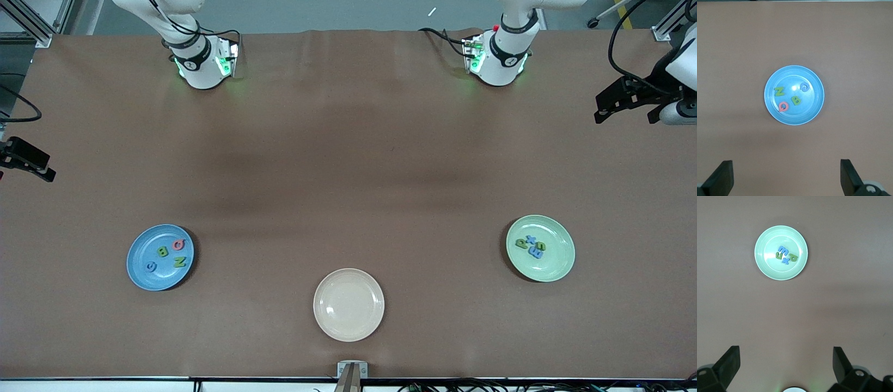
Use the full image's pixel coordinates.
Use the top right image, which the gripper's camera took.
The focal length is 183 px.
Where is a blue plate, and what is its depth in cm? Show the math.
Pixel: (794, 117)
Edges: (763, 95), (824, 95)
Apparent size = 824 − 763 = 61 px
Actual size ≈ 20.2 cm
Depth = focal length × actual size ÷ apparent size = 183 × 20.2 ÷ 61 = 60.6 cm
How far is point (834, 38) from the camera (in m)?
0.625
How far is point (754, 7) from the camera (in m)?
0.625
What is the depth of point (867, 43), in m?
0.625
